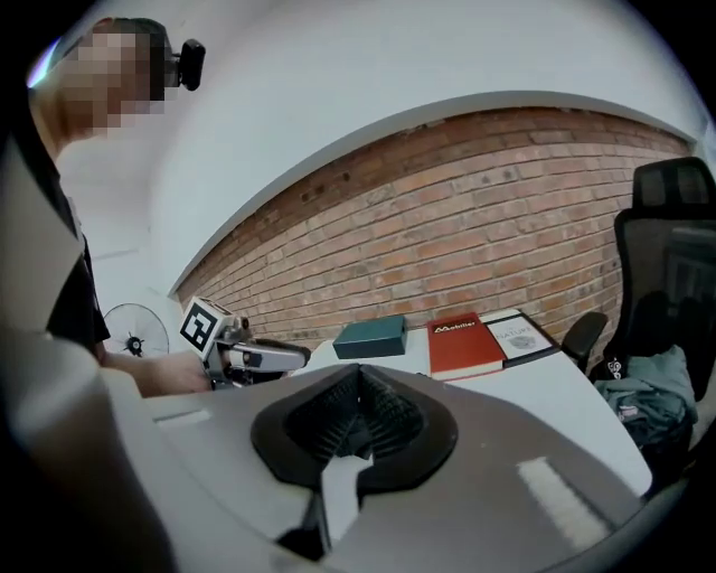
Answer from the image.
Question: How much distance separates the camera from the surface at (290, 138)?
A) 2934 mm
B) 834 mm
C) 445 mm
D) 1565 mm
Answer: C

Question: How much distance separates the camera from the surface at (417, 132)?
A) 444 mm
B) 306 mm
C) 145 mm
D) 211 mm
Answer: A

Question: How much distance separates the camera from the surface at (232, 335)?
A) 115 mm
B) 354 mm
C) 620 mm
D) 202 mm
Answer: D

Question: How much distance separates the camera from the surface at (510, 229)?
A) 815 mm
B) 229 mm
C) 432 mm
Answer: C

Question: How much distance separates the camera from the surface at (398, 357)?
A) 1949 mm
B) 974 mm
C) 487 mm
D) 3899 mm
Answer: C

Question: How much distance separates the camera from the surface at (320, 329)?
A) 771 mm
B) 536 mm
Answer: A

